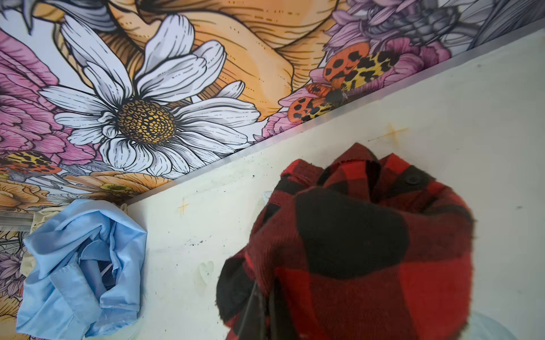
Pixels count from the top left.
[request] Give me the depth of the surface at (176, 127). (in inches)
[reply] Roughly 11.8 inches.
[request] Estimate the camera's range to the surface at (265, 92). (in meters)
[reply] Roughly 0.261 meters.
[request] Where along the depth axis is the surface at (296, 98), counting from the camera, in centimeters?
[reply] Roughly 27.6 centimeters.
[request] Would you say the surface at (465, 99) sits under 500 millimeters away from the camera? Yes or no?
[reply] Yes.
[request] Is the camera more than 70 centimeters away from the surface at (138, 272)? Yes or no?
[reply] No.
